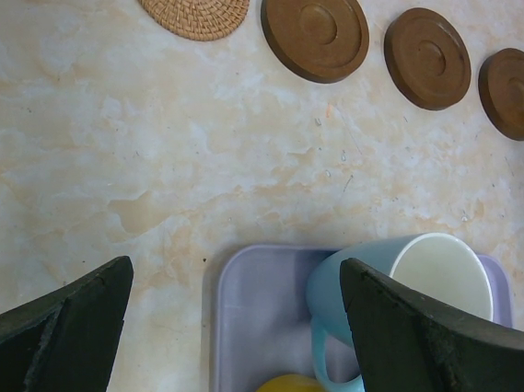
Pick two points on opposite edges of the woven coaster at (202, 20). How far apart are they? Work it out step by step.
True span: about 7.3 cm
Edge pixels: (156, 20), (242, 20)
Span in pixels = 242 - 156 = 86 px
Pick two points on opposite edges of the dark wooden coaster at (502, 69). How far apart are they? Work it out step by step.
True span: about 9.6 cm
Edge pixels: (501, 51), (501, 132)
Span in pixels = 132 - 51 = 81 px
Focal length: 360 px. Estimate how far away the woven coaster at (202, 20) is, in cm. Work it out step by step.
Distance from the camera = focal length * true span / span in pixels = 360 * 7.3 / 86 = 30.6 cm
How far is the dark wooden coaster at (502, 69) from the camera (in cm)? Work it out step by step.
Distance from the camera = focal length * true span / span in pixels = 360 * 9.6 / 81 = 42.7 cm
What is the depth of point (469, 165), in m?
0.380
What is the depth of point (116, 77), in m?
0.264
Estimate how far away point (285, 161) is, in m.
0.303
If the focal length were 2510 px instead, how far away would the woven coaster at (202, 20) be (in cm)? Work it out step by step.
Distance from the camera = focal length * true span / span in pixels = 2510 * 7.3 / 86 = 213.1 cm
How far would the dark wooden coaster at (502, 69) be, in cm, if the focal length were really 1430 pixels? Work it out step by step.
Distance from the camera = focal length * true span / span in pixels = 1430 * 9.6 / 81 = 169.5 cm
